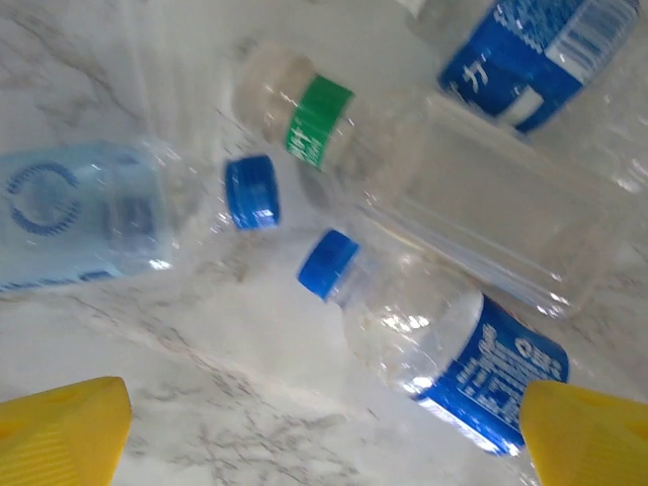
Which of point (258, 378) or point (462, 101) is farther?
point (258, 378)

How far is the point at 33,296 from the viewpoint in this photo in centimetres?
21.1

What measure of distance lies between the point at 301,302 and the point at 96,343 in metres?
0.11

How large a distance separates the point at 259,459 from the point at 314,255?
12.2 cm

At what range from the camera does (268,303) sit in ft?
0.68

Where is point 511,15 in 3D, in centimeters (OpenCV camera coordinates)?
(6.6, -8.1, 13.9)

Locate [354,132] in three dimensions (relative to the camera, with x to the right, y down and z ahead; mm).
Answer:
(12, -46, 159)

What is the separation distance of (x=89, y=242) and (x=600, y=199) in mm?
191

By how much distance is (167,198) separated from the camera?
0.21 m

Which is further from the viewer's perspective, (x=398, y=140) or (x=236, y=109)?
(x=236, y=109)

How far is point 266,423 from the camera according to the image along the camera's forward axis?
0.697 ft

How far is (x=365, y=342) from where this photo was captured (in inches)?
6.70

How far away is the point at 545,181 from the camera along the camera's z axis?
5.69 inches

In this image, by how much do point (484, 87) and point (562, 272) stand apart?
77 mm

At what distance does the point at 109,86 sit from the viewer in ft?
0.67

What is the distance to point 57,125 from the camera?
8.06 inches

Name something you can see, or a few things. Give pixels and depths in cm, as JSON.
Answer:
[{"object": "blue-capped bottle", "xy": [435, 354], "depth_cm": 15.5}]

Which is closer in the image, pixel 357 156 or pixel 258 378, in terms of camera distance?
pixel 357 156
